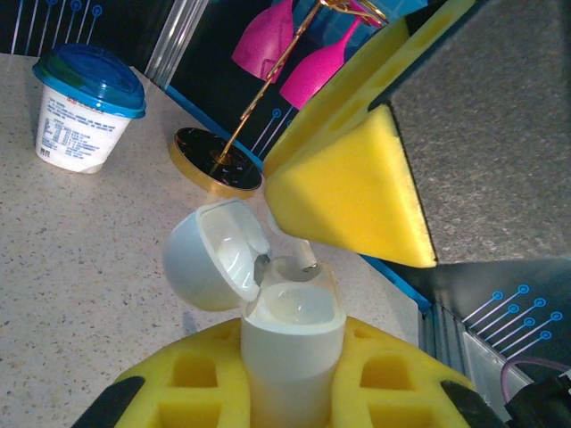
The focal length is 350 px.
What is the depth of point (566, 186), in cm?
6.5
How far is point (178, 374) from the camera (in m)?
0.069
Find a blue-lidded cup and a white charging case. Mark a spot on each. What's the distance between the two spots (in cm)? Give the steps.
Blue-lidded cup: at (85, 117), depth ≈ 32.9 cm
White charging case: at (293, 342), depth ≈ 6.2 cm
Offset across the image ≈ 22.5 cm
Depth offset = 32.9 - 6.2 = 26.7 cm
Straight-line distance = sqrt(offset across the image^2 + depth offset^2) = sqrt(22.5^2 + 26.7^2) = 34.9 cm
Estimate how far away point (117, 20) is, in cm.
57.2
